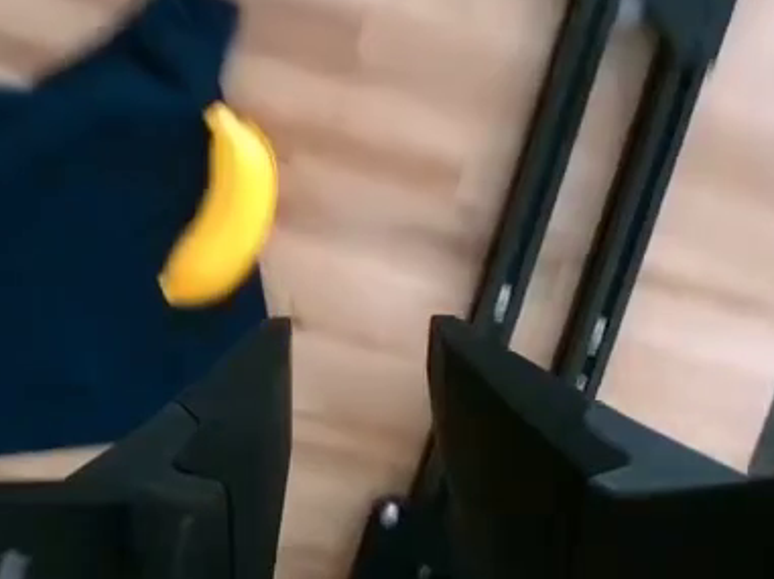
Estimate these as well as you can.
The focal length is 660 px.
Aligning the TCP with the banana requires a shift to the left.
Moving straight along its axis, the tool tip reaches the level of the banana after 20.6 cm.
